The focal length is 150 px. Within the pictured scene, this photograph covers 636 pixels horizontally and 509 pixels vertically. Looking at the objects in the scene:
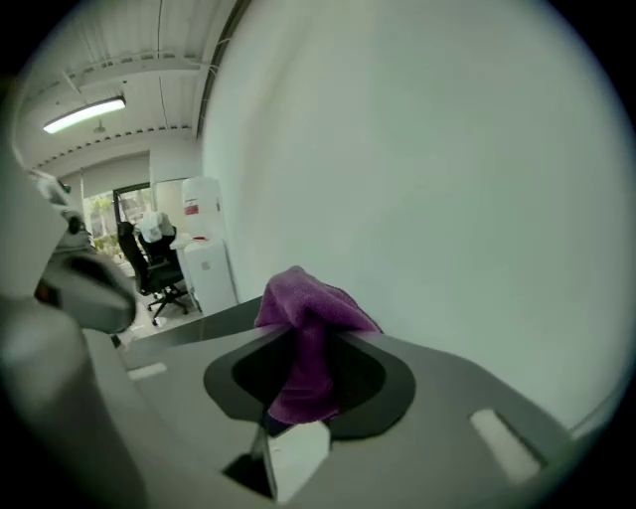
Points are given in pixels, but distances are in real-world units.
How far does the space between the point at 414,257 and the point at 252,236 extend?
49.5cm

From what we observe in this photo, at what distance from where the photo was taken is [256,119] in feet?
1.082

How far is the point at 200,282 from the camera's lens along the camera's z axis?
93.9 centimetres

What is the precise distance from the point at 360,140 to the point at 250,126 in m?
0.421

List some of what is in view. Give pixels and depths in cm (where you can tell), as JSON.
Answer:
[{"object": "purple cloth", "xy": [309, 315], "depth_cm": 10.3}, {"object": "office chair", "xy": [157, 271]}]

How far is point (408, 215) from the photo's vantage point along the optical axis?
0.140 m

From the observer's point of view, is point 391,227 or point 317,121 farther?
point 317,121

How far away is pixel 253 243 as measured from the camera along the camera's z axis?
1.669 feet

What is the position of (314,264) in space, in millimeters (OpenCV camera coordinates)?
(-7, 24, 277)

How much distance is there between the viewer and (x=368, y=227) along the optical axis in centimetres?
18.0

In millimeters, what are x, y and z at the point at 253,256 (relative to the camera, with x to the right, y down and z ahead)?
(-243, 20, 541)

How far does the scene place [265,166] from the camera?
0.338 metres

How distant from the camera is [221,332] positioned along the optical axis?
1.133 ft

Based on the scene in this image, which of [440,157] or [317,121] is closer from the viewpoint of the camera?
[440,157]

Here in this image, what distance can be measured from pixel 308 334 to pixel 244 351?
49 mm

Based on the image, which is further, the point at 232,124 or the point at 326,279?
the point at 232,124

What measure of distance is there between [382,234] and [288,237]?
0.692 ft

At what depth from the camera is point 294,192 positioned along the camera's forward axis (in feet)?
0.900
